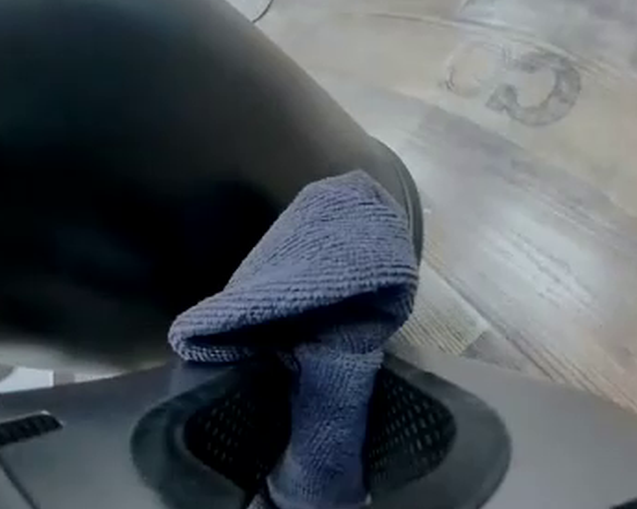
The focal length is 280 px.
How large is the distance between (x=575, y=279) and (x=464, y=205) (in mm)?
85

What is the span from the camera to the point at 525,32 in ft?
0.495

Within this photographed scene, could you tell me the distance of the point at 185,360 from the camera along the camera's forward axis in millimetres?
84

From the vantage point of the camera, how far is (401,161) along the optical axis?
0.198 metres

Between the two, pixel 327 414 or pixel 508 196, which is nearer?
pixel 327 414

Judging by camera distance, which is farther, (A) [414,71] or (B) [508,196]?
(A) [414,71]

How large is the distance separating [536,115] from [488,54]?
0.075 m

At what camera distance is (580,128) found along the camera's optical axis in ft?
0.420

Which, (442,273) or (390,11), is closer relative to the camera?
(442,273)

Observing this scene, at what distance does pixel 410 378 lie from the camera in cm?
7.7

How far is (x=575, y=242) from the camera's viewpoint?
0.426 feet

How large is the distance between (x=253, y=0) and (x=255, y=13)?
0.117 meters

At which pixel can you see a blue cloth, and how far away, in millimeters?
(320, 270), 73 millimeters

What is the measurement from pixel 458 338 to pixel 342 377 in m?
0.117

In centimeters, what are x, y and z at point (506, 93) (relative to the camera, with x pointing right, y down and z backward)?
(14.3, -11.6, -16.2)

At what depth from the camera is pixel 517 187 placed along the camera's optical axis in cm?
15.5

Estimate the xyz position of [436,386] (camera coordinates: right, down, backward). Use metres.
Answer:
(0.032, 0.037, -0.072)

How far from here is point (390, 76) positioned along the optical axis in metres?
0.235
